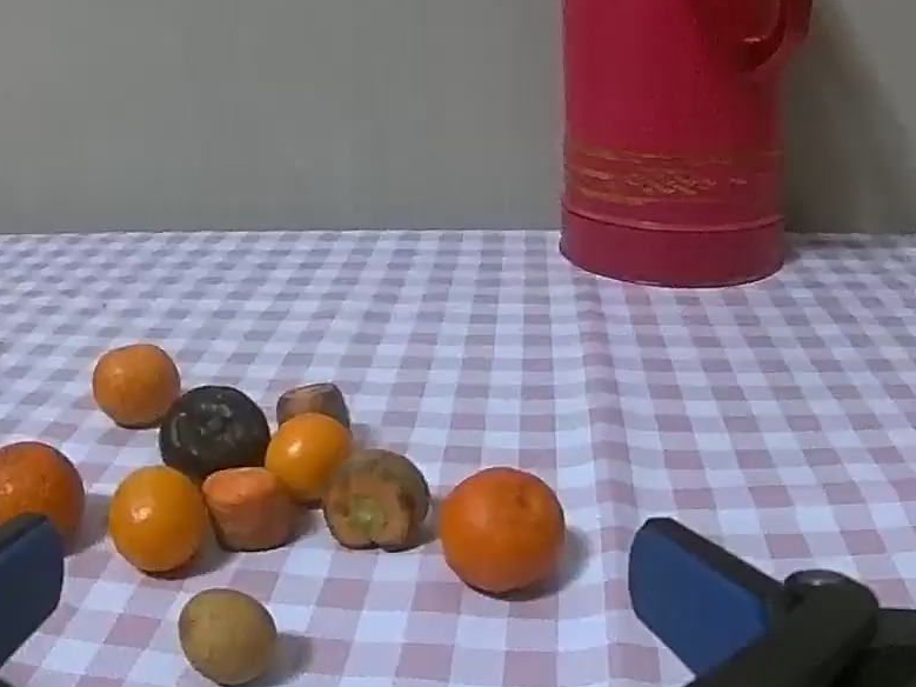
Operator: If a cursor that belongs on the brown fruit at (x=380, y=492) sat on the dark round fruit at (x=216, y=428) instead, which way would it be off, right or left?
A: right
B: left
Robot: B
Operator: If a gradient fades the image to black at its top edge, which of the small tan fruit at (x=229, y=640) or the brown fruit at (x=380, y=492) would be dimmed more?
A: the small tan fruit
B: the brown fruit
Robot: B
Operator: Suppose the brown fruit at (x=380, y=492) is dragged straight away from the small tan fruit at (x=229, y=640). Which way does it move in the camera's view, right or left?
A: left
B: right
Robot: B
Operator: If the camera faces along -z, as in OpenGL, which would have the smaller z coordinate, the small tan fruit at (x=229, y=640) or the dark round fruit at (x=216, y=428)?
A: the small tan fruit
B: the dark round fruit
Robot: B
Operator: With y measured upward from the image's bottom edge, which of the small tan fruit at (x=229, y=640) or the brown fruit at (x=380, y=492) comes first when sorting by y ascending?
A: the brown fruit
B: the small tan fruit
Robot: B
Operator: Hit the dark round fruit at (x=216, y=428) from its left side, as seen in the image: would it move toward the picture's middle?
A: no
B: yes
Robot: B
